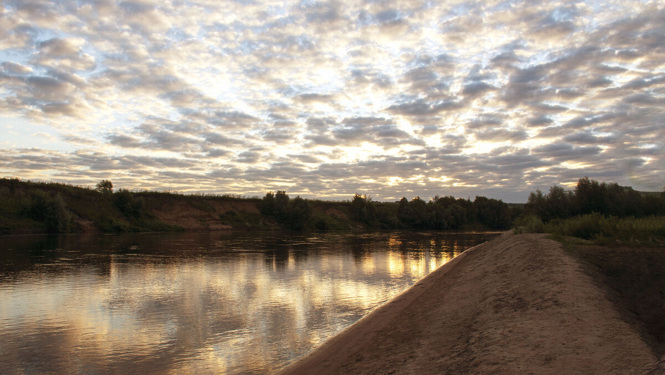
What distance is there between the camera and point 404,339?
304 inches

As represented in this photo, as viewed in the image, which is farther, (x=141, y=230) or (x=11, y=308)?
(x=141, y=230)

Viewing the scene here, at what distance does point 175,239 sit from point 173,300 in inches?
1231

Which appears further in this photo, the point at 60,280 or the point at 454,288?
the point at 60,280

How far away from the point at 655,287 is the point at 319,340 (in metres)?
7.50

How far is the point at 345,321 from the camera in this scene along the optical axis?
34.0 feet

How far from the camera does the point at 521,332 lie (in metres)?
6.32

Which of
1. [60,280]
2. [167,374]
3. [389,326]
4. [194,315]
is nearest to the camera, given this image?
[167,374]

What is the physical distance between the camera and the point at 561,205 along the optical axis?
30.0 metres

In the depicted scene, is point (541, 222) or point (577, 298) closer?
point (577, 298)

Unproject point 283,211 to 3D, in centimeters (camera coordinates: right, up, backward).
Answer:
(-940, -451, -7319)

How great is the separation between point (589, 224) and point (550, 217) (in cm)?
1618

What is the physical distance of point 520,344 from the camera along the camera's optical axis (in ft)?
19.0

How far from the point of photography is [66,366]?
276 inches

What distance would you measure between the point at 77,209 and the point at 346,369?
56660 mm

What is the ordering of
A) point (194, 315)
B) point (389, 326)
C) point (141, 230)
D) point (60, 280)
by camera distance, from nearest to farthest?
point (389, 326) < point (194, 315) < point (60, 280) < point (141, 230)

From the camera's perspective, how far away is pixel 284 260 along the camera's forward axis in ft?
77.9

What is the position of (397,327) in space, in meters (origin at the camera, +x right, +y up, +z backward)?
(1.48, -3.20, -8.77)

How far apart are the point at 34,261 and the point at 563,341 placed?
82.5 ft

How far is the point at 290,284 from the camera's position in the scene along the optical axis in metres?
15.5

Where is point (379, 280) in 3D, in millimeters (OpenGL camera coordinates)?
(2125, -4162, -17125)

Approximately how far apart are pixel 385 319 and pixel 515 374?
16.6ft

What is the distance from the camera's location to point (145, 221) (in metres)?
57.5
